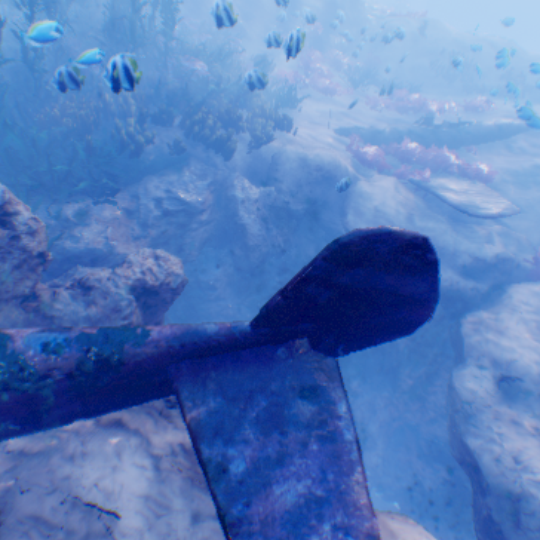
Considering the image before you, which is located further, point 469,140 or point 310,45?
point 310,45

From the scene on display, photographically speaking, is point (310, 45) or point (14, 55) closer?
point (14, 55)

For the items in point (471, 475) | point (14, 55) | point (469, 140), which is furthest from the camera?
point (469, 140)

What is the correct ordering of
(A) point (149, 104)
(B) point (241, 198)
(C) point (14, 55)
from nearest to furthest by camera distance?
(B) point (241, 198) < (A) point (149, 104) < (C) point (14, 55)

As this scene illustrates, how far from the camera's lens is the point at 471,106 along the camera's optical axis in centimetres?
2048

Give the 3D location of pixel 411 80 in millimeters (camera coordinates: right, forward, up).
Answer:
(8177, 25868, 10940)

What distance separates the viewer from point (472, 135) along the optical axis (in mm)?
17155

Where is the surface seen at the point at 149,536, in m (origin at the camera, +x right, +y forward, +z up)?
(-1.12, 4.86, -2.45)

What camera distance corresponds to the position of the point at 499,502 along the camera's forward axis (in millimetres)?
8268

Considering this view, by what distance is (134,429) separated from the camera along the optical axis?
18.0ft

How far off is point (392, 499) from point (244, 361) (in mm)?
12911

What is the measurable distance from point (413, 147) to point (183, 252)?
881 centimetres

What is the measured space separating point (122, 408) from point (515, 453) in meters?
6.88

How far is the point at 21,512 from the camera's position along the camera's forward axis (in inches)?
197

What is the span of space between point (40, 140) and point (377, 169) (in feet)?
31.6

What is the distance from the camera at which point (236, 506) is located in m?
3.92

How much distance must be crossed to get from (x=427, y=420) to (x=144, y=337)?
412 inches

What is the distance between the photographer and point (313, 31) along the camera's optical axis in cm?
2386

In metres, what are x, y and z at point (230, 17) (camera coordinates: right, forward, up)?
(-0.78, 8.86, 5.03)

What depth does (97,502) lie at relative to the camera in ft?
16.5

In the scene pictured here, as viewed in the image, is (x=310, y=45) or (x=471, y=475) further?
(x=310, y=45)

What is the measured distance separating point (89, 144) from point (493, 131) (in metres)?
14.5

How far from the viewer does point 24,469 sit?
5.27 metres
